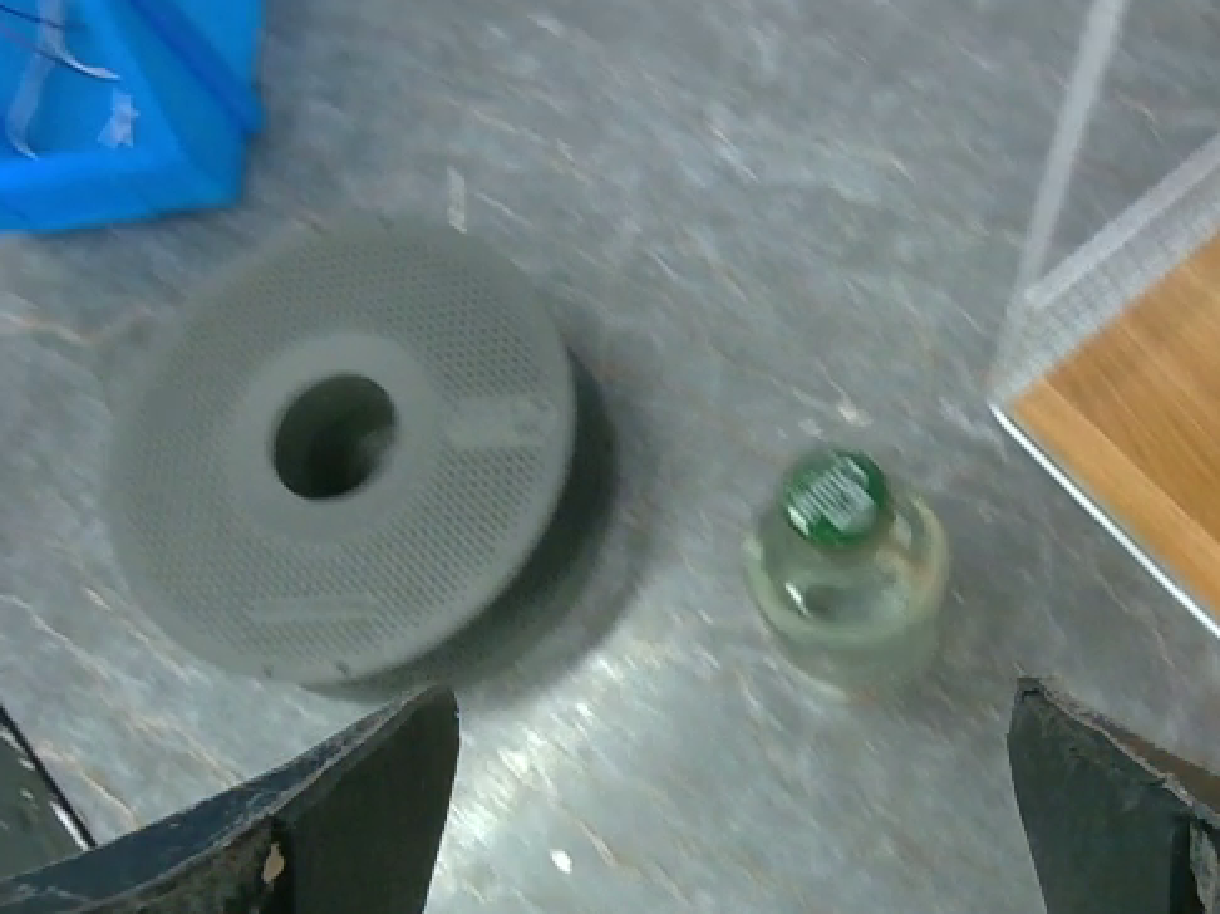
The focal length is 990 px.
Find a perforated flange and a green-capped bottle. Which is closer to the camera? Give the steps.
Perforated flange: pixel (342, 440), depth ≈ 42.6 cm
Green-capped bottle: pixel (844, 558), depth ≈ 25.1 cm
Compare the depths: 25.1 < 42.6
Answer: green-capped bottle
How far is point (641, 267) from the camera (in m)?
0.46
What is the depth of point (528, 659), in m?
0.42
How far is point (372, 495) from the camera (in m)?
0.38
